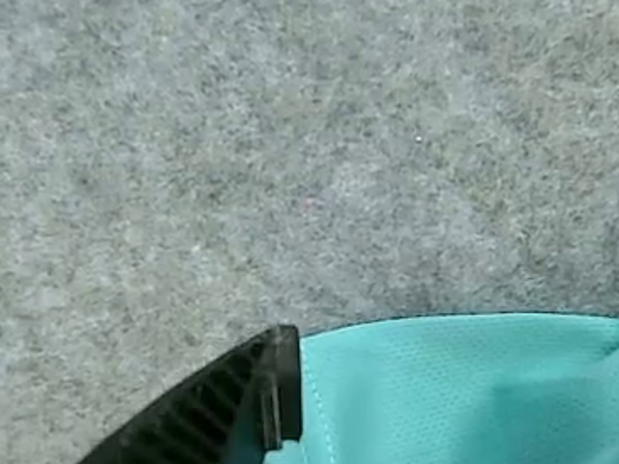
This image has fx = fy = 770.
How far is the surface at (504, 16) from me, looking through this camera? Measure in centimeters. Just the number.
15.3
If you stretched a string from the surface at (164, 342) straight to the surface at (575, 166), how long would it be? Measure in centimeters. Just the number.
9.7
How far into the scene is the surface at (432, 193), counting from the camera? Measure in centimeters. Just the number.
16.2
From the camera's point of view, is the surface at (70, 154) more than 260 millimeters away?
No
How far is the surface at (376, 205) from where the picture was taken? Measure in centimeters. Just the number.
16.3
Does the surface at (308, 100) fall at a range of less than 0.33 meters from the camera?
Yes
